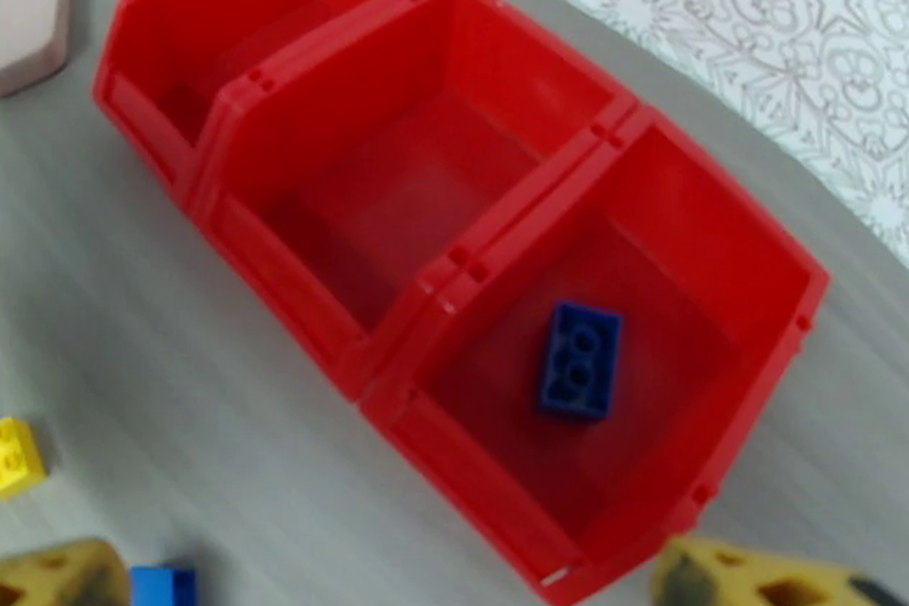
- Is the gripper to the right or left of the yellow lego at <5, 454> in the image?
- right
- If the goal is to widen the gap to the pink block at <25, 38>, should the gripper travel up or down in the image?
- down
- Will the fingertips stop short of the pink block at <25, 38> if the gripper is pushed forward 19 cm?
- yes
- To get to the yellow lego at <5, 454> in this view, which way must the blue lego at <580, 366> slide, left or right?
- left
- Would moving the gripper to the right take it away from the pink block at <25, 38>?
- yes
- Moving the blue lego at <580, 366> toward the pink block at <25, 38>: up or down, as seen in the picture?
- up
